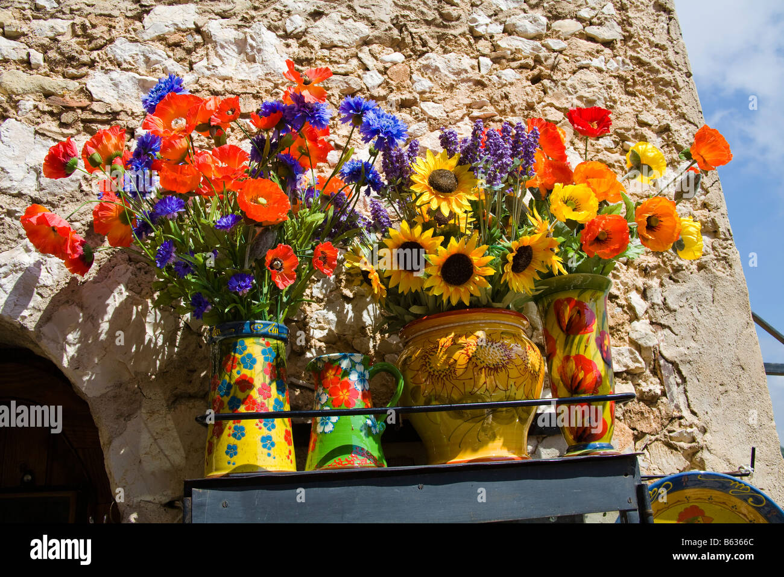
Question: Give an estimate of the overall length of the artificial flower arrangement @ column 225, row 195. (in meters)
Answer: Physically, the artificial flower arrangement @ column 225, row 195 is about 0.67m in length.

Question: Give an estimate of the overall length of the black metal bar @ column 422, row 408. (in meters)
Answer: Physically, the black metal bar @ column 422, row 408 is about 0.78m in length.

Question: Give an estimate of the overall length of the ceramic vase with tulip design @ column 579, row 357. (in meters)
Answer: Physically, the ceramic vase with tulip design @ column 579, row 357 is about 0.34m in length.

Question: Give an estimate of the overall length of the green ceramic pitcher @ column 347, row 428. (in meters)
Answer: Physically, the green ceramic pitcher @ column 347, row 428 is about 0.21m in length.

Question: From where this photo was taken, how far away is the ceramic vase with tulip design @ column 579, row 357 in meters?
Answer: In camera coordinates, the ceramic vase with tulip design @ column 579, row 357 has a depth of 1.89m.

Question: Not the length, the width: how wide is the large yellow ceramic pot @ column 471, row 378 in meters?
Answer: The large yellow ceramic pot @ column 471, row 378 has a width of 0.28m.

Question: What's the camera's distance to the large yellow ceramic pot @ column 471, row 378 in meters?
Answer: In this image, the depth of the large yellow ceramic pot @ column 471, row 378 is roughly 1.79m.

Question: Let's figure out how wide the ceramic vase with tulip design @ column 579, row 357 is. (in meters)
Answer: The real-world width of the ceramic vase with tulip design @ column 579, row 357 is close to 0.12m.

